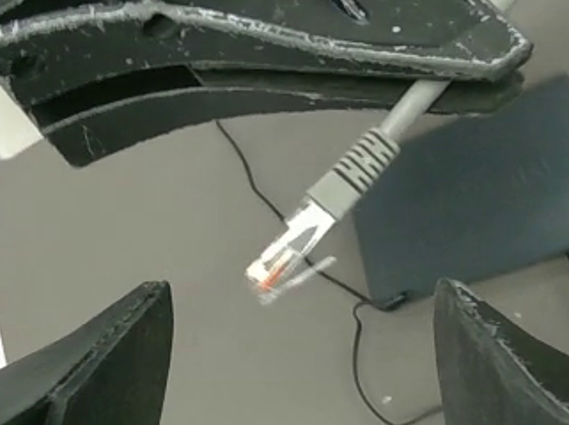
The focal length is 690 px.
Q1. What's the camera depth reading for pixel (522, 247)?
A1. From the look of it, pixel (522, 247) is 15.7 inches from the camera.

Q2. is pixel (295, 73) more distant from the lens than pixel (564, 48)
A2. No

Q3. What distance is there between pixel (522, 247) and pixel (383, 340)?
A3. Pixel (383, 340) lies at a distance from pixel (522, 247) of about 4.8 inches.

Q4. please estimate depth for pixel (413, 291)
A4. From the viewpoint of this photo, pixel (413, 291) is 17.3 inches away.

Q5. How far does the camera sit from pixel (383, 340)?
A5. From the lens, pixel (383, 340) is about 18.6 inches away.

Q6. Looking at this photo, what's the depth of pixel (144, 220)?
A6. Relative to the camera, pixel (144, 220) sits at a depth of 24.9 inches.

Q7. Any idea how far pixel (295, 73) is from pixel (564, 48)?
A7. The distance of pixel (295, 73) from pixel (564, 48) is about 12.3 inches.

